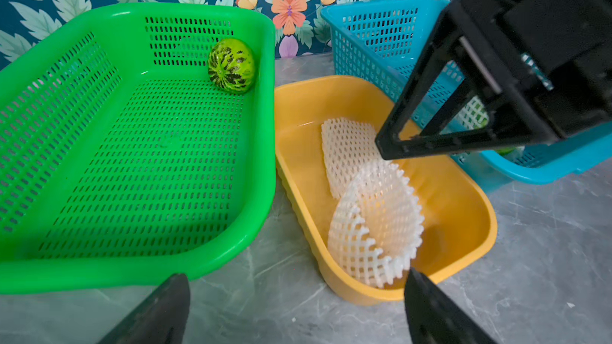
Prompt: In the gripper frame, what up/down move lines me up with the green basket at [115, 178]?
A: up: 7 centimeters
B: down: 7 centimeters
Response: B

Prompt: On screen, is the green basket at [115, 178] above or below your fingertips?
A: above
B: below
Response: A

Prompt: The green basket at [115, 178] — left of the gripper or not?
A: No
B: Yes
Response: B

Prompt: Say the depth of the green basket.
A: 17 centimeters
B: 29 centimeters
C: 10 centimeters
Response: B

